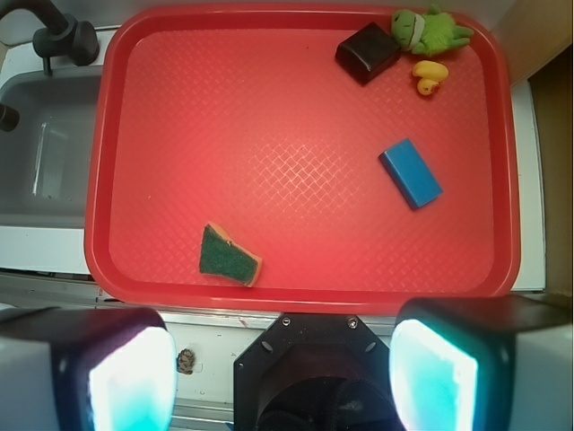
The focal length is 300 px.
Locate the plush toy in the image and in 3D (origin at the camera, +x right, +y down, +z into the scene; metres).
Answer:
[429, 30], at (0.152, -0.184, 0.270)

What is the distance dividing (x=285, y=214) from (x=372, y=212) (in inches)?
3.35

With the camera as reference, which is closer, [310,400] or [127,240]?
[310,400]

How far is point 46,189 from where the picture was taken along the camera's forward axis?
1.083 ft

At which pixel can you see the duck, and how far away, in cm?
(430, 77), 27.3 cm

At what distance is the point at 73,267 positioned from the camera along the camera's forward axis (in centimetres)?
31.9

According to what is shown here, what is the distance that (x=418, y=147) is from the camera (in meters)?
0.291

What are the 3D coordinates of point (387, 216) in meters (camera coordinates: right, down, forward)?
(0.112, -0.003, 0.288)

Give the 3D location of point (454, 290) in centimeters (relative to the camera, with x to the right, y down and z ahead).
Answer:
(17.7, 6.9, 27.9)

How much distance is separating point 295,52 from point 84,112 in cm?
25.2

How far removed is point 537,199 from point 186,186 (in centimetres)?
36.5

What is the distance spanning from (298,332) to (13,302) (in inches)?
13.14

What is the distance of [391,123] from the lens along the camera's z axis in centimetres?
29.5

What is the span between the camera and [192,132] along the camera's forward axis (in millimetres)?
301

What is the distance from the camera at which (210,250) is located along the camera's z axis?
0.280 meters

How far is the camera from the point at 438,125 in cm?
29.2

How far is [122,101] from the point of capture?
0.308 meters

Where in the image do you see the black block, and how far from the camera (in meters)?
[369,51], 0.278 meters
